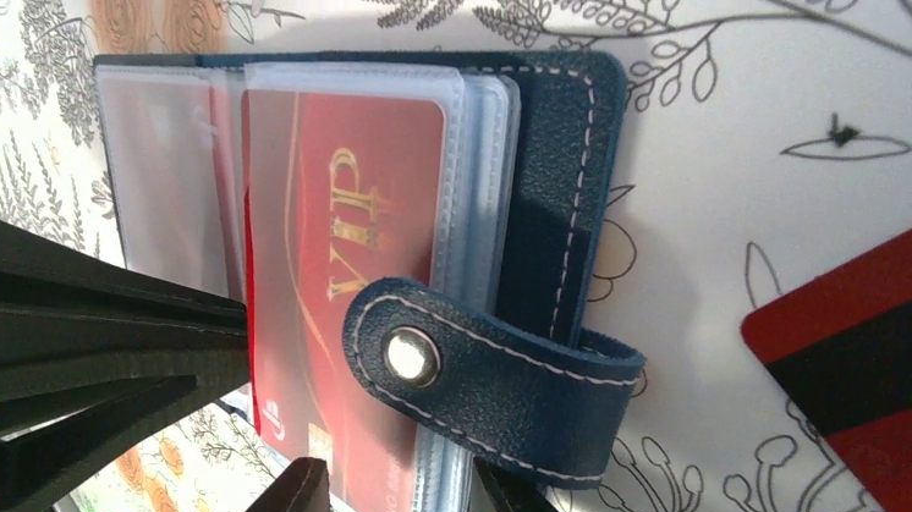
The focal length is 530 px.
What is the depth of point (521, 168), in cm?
7.8
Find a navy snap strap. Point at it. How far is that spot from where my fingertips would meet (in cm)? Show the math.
Where the fingertips would meet: at (406, 484), depth: about 9.5 cm
Navy snap strap: at (525, 396), depth: about 7.1 cm
Forward = object depth - fingertip depth = 7.1 - 9.5 = -2.4 cm
Right of the fingertips: about 1.6 cm
Down from the fingertips: about -2.1 cm
Distance = sqrt(forward^2 + right^2 + down^2) = sqrt((-2.4)^2 + 1.6^2 + (-2.1)^2) = 3.6 cm
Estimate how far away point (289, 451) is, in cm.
12.8
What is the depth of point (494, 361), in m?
0.072
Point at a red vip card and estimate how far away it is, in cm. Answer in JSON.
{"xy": [827, 336], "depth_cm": 6.4}
